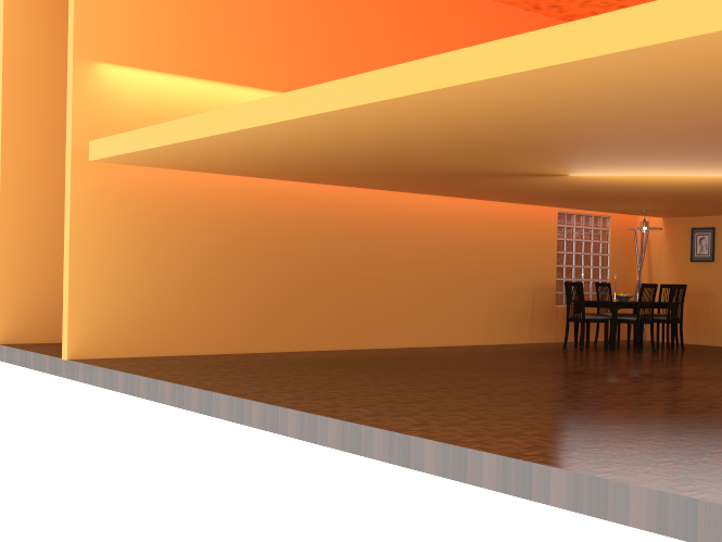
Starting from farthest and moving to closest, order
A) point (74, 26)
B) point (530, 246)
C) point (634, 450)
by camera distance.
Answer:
1. point (530, 246)
2. point (74, 26)
3. point (634, 450)

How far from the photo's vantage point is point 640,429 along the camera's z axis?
510 centimetres

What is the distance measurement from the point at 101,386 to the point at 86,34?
314 centimetres

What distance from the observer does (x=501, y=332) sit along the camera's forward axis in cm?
1183

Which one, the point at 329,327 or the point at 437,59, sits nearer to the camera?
the point at 437,59

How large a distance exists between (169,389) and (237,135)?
1906 mm

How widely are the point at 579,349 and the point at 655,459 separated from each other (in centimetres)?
715

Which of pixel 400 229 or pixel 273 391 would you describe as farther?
pixel 400 229

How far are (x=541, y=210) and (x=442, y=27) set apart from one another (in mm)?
2657

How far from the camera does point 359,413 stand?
18.3 ft

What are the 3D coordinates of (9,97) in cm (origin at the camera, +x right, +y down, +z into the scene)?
(-365, -180, 1038)

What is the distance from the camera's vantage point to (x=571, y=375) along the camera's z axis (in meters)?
8.06

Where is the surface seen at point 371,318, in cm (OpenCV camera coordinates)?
(12, 53, 1066)

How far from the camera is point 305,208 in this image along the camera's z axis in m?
10.1

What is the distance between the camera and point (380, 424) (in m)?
5.18

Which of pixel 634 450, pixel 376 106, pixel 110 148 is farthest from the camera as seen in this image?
pixel 110 148

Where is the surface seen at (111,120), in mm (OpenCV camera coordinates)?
(-2242, -1358, 8920)

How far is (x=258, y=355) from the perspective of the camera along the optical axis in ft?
31.1

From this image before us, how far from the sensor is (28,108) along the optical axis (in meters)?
10.5

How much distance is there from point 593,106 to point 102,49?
534cm

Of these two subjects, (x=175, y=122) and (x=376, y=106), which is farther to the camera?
(x=175, y=122)

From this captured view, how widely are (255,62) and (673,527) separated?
7.30m

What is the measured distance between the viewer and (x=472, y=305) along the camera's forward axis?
455 inches
